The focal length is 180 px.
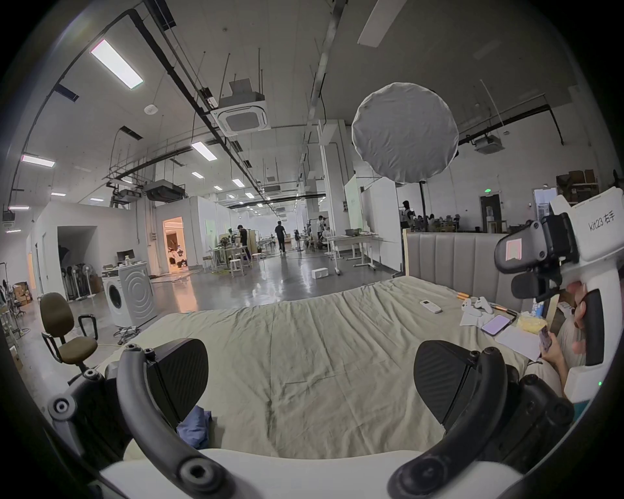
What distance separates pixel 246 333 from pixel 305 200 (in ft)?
24.109

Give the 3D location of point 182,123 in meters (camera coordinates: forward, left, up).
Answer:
(3.817, 3.961, 3.872)

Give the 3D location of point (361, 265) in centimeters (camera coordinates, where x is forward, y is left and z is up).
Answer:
(420.0, -115.3, -35.5)

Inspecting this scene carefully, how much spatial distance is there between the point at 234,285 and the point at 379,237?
10.926ft

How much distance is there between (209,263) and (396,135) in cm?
667.3

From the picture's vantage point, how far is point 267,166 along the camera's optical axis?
770.4 centimetres

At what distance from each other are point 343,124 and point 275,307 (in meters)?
7.002

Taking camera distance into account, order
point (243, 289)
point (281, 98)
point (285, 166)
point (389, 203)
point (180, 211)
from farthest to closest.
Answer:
point (285, 166) → point (180, 211) → point (281, 98) → point (243, 289) → point (389, 203)

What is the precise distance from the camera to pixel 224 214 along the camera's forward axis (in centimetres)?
736.6

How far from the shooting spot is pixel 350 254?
18.701ft

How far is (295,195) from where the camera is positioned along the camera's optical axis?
7.798 metres

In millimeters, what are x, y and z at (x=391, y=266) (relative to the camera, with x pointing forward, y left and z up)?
(3274, -1495, -306)

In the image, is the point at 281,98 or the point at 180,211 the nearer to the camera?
the point at 281,98

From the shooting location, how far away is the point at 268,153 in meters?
7.137

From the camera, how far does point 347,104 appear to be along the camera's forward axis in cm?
472.8

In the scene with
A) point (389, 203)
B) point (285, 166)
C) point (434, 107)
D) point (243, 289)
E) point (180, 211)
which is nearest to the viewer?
point (434, 107)

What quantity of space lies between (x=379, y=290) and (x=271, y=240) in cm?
636.5

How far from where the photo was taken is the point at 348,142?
6.079m

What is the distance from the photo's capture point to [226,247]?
584.4cm

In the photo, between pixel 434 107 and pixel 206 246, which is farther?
pixel 206 246

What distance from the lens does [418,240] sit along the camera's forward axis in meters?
1.210

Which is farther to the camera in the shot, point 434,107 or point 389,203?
point 389,203

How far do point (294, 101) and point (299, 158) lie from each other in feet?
9.888
